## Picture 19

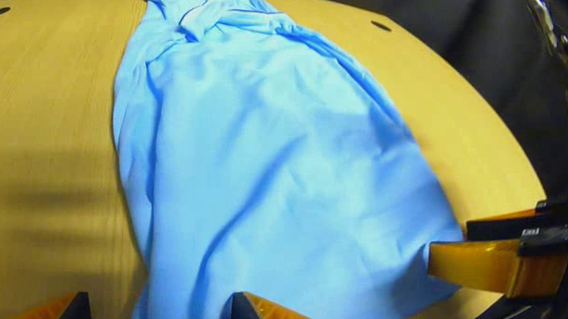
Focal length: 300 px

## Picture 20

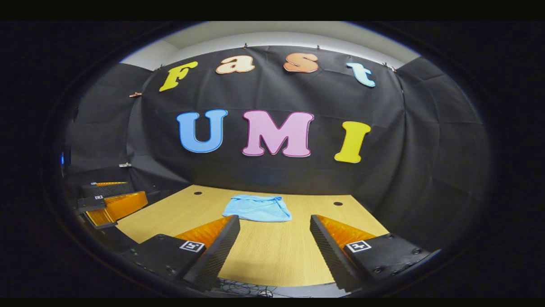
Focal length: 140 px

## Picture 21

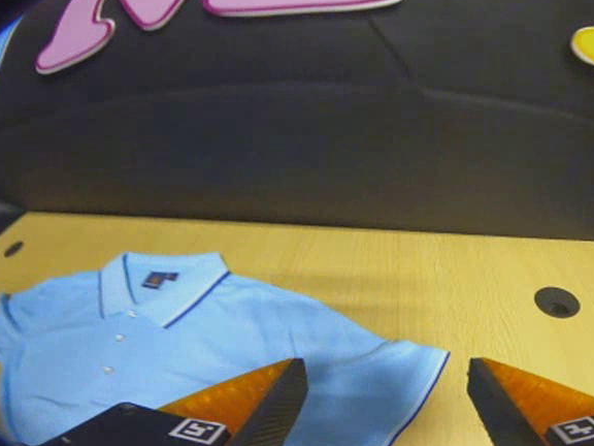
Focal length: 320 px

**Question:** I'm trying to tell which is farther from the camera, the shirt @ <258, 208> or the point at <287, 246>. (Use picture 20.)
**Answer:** The shirt @ <258, 208>.

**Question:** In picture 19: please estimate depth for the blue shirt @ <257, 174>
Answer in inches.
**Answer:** 7.7 inches.

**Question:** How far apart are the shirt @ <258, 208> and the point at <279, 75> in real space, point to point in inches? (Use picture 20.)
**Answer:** 31.4 inches.

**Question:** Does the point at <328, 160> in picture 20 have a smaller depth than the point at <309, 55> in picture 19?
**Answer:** No.

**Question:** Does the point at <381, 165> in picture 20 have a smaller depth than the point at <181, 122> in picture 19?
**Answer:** No.

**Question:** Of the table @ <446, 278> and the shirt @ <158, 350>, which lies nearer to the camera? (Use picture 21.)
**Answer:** The shirt.

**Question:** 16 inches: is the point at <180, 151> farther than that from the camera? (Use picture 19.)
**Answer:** No.

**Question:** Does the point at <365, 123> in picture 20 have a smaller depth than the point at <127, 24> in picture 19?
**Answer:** No.

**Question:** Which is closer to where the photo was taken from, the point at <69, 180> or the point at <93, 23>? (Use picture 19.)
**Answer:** The point at <69, 180>.

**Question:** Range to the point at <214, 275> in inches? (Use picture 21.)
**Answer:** 12.8 inches.

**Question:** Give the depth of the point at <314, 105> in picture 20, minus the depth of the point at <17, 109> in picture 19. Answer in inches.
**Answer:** 18.1 inches.

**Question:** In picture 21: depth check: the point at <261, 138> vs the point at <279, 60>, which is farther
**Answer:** The point at <261, 138>.

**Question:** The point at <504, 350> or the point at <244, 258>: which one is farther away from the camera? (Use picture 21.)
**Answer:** The point at <244, 258>.

